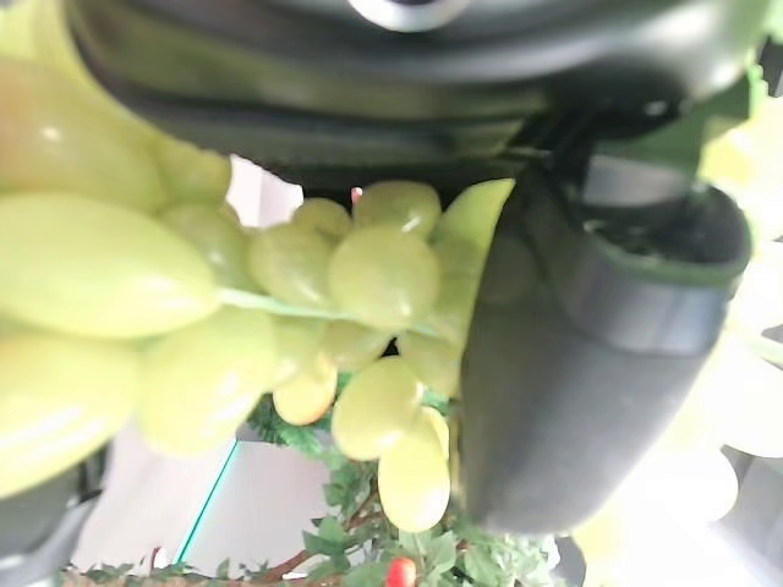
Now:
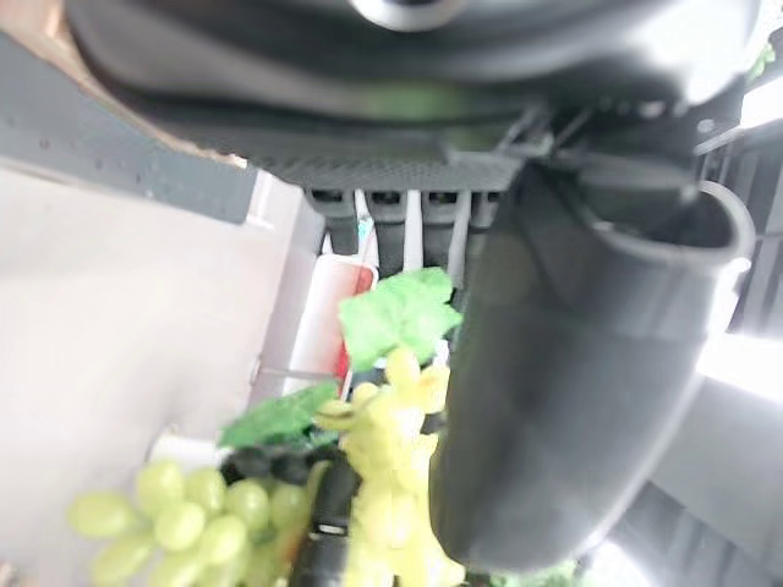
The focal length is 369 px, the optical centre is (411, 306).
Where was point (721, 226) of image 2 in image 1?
on the gripper
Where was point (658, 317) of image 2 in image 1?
on the gripper
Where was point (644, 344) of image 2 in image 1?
on the gripper
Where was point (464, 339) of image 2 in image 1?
on the gripper
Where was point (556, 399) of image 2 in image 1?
on the gripper
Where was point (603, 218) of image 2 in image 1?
on the gripper
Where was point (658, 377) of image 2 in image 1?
on the gripper
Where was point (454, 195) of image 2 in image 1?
on the gripper
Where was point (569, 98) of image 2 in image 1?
on the gripper
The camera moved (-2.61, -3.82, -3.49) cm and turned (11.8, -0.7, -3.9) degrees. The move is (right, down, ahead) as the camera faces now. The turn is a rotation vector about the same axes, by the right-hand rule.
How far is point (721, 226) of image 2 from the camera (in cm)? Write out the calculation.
Match in image 1: it moves with the camera, so can't triangulate
Depth by eye ≈ 5.7 cm
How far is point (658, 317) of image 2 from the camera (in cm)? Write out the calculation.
Match in image 1: it moves with the camera, so can't triangulate
Depth by eye ≈ 5.5 cm
